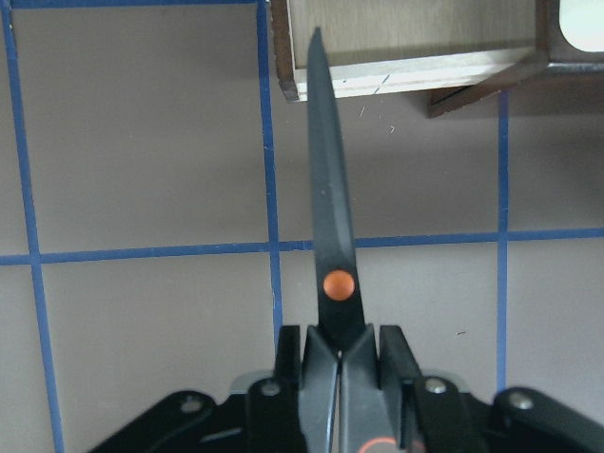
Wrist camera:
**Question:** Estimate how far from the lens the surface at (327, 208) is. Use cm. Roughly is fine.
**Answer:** 14 cm.

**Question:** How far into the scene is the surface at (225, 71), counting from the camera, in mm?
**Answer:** 433 mm.

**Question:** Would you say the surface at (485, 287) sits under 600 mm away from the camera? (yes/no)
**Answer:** Yes.

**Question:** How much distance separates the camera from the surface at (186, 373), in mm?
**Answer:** 458 mm.

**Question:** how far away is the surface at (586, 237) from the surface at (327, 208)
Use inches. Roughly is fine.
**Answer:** 17 in.

